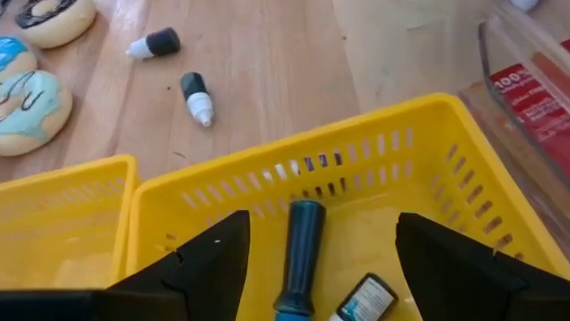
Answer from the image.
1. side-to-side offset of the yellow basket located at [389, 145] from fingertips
Roughly 37 mm to the right for the yellow basket located at [389, 145].
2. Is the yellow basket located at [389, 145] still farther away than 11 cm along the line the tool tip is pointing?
No
